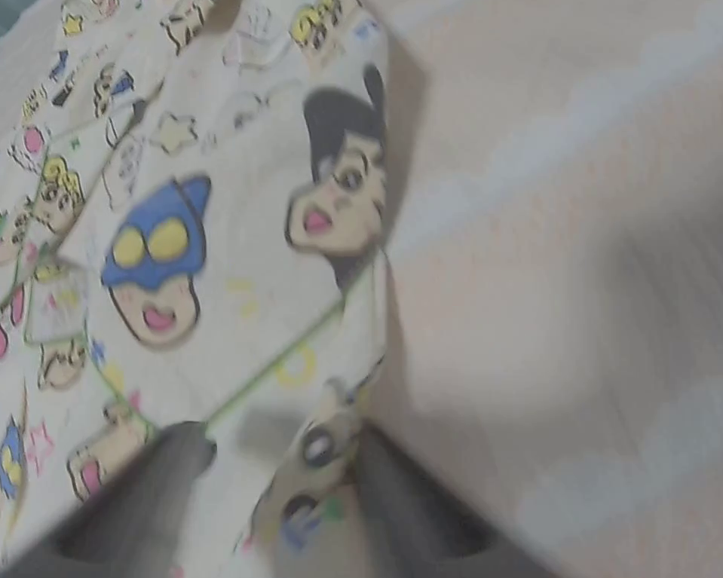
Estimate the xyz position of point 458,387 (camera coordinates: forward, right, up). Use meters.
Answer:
(0.095, 0.023, -0.023)

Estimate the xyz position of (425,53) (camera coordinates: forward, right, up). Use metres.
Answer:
(0.126, 0.027, 0.082)

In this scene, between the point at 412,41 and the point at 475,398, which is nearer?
the point at 475,398

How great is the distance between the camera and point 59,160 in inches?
6.81

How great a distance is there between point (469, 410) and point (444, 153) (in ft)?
0.231

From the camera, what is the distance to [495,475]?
8.7cm

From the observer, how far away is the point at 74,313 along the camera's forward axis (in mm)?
135

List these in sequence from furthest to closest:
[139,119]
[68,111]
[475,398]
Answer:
[68,111], [139,119], [475,398]

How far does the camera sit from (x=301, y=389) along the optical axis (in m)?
0.103

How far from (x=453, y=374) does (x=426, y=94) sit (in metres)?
0.087

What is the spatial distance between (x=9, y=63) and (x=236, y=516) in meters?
0.845

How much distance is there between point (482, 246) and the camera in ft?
0.337

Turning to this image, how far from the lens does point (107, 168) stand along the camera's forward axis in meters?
0.167

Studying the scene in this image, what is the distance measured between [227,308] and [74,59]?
0.290 m

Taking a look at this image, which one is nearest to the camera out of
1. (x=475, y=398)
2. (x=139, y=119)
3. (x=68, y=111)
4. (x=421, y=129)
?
(x=475, y=398)

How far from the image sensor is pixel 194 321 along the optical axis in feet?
0.348

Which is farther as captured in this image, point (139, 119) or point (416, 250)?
point (139, 119)

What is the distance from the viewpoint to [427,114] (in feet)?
0.390

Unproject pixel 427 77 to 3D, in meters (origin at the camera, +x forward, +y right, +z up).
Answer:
(0.123, 0.025, 0.070)

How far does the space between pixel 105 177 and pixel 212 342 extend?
129 millimetres

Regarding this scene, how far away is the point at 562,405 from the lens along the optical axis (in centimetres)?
8.7

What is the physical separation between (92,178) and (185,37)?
0.092m
